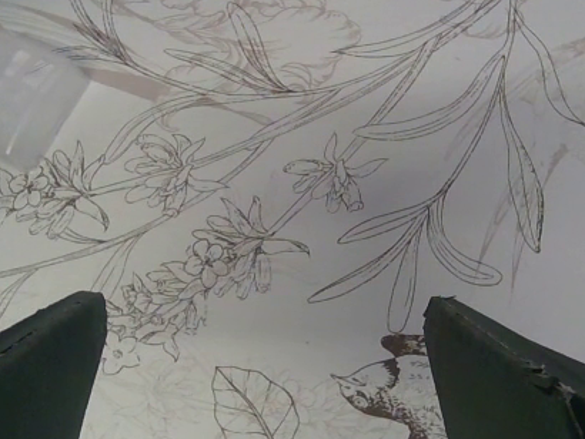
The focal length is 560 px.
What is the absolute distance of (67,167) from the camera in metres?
0.277

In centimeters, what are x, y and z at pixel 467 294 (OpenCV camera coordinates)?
(7.4, 3.2, 23.8)

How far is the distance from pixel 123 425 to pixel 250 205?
112 millimetres

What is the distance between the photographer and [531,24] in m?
0.273

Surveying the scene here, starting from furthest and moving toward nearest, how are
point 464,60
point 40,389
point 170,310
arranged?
1. point 464,60
2. point 170,310
3. point 40,389

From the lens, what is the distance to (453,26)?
277 mm

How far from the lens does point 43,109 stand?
288 millimetres

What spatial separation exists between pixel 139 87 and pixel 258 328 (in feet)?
0.453

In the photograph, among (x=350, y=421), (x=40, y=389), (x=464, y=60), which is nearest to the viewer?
(x=40, y=389)

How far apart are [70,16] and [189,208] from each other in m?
0.135

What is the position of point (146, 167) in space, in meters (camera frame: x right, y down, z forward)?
(-0.071, -0.025, 0.272)

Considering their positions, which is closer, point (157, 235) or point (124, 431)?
point (124, 431)

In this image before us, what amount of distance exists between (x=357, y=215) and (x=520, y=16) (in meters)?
0.127

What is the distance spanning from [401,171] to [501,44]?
0.262 ft

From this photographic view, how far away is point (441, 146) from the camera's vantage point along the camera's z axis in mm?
260

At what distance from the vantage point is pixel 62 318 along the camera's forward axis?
11.7 centimetres

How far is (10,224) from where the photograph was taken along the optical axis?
10.66 inches

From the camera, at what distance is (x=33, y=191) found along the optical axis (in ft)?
0.901

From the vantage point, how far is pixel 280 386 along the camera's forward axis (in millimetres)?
235

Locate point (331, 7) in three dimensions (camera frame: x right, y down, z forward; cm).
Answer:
(2.0, -10.7, 28.8)

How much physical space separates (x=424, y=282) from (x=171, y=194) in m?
0.123

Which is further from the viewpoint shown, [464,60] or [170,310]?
[464,60]

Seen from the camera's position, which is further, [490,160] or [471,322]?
[490,160]
